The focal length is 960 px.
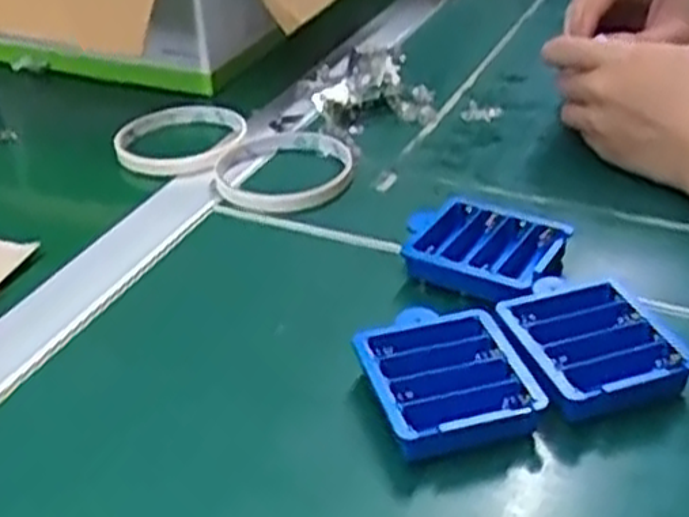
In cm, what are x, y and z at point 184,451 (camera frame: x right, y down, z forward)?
(-6.9, 8.3, 41.3)

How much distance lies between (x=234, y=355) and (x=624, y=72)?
0.889 ft

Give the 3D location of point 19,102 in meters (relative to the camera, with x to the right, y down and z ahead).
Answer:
(-0.253, -0.121, 0.752)

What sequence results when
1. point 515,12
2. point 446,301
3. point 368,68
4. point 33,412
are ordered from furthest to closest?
point 515,12 > point 368,68 > point 446,301 > point 33,412

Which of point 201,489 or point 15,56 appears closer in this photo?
point 201,489

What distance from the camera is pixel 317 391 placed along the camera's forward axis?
0.430 meters

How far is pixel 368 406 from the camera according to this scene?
41.1 cm

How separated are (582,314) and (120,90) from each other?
0.420 m

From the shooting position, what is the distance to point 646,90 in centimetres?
53.2

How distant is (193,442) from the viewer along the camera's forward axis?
0.415 m

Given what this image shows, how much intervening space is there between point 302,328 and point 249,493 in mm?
107

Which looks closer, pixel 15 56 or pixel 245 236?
pixel 245 236

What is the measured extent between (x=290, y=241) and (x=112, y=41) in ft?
0.616

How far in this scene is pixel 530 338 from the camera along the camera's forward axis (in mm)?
415

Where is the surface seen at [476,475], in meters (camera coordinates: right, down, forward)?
(0.054, 0.089, 0.393)

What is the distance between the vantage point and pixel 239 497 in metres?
0.387

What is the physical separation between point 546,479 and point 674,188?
0.227m

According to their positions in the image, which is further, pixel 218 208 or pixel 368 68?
pixel 368 68

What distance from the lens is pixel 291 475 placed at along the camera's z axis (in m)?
0.391

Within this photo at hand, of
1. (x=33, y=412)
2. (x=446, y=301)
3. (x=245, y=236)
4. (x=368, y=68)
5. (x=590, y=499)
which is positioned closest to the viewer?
(x=590, y=499)

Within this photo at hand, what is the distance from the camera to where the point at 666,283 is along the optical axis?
1.526 ft

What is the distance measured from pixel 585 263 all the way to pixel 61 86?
0.428 m

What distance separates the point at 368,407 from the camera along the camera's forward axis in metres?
0.411
